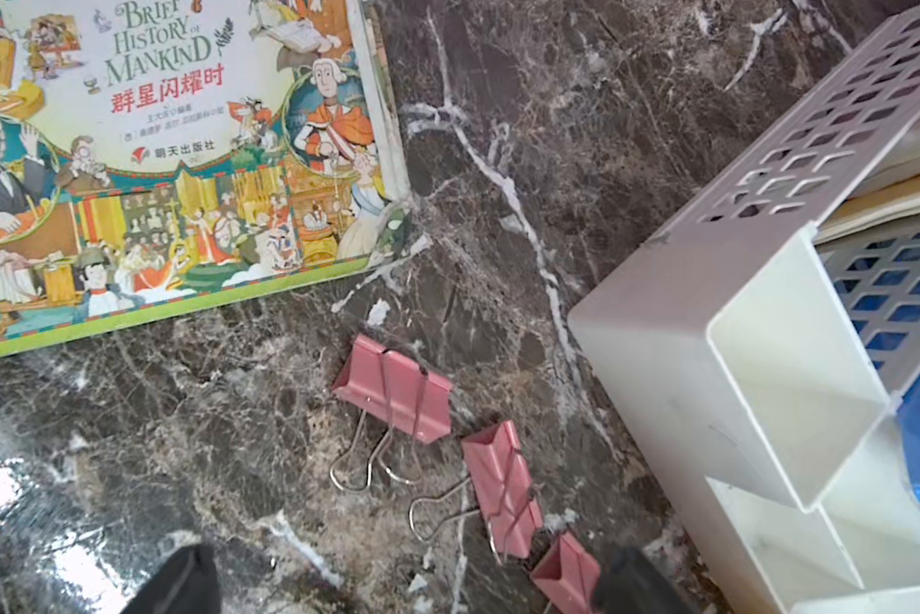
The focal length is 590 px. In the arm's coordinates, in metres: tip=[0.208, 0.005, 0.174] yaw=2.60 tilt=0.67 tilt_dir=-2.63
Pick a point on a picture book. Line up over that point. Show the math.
Picture book: pixel (124, 48)
Spot straight below the gripper: (263, 409)
Error right in the picture ≈ -0.058 m
Error up in the picture ≈ 0.137 m
Picture right, in the arm's axes = (cos(yaw), sin(yaw)) = (cos(2.60), sin(2.60)) = (-0.857, 0.516)
Picture up, in the arm's axes = (-sin(yaw), cos(yaw)) = (-0.516, -0.857)
Move = error right * picture right + error up * picture up = -0.058 * (-0.857, 0.516) + 0.137 * (-0.516, -0.857) = (-0.021, -0.147) m
New position = tip + move = (0.208, 0.005) + (-0.021, -0.147) = (0.187, -0.142) m
Distance to move = sqrt((-0.021)^2 + (-0.147)^2) = 0.148 m
Lined up to begin with (within 0.02 m)? 0.148 >= 0.02, so no
